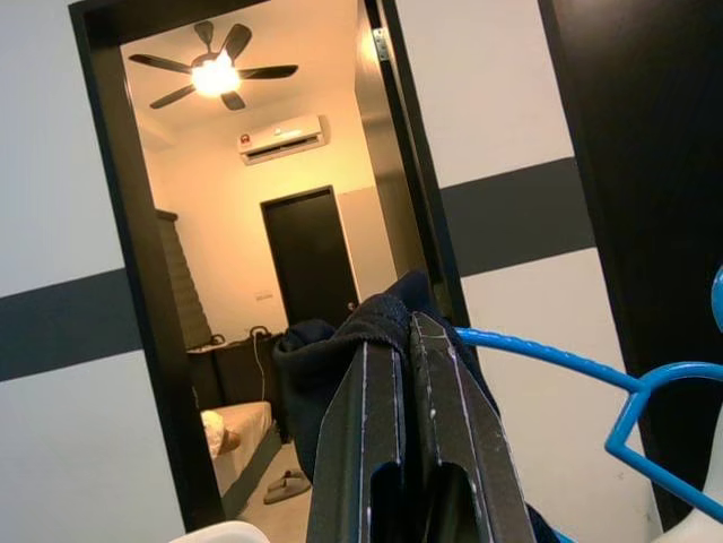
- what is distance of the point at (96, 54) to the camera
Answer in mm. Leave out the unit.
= 1171
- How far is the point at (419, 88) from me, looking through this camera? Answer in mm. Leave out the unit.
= 1048
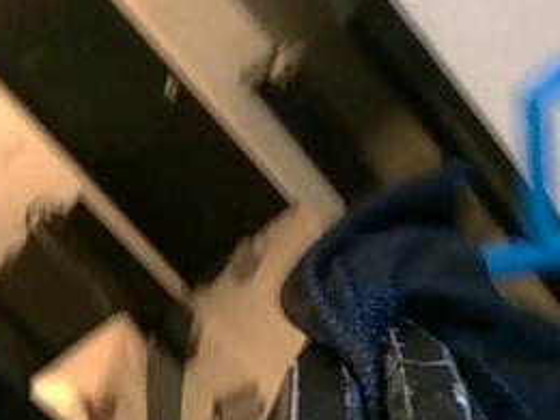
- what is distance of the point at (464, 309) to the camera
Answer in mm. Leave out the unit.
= 117
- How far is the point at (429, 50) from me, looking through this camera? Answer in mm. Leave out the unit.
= 1017
